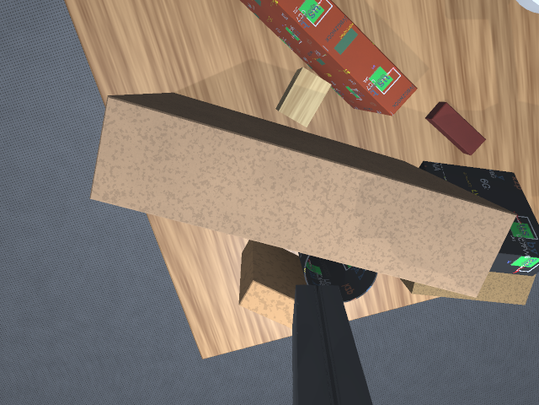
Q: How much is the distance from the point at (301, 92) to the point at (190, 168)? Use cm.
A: 15.9
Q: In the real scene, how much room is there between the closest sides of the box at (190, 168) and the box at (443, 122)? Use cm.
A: 4.4
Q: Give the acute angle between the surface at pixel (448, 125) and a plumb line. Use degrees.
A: 90
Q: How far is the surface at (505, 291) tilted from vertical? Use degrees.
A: 90
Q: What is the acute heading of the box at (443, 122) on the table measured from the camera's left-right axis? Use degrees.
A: 39
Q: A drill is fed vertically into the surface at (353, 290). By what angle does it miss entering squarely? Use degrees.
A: 90
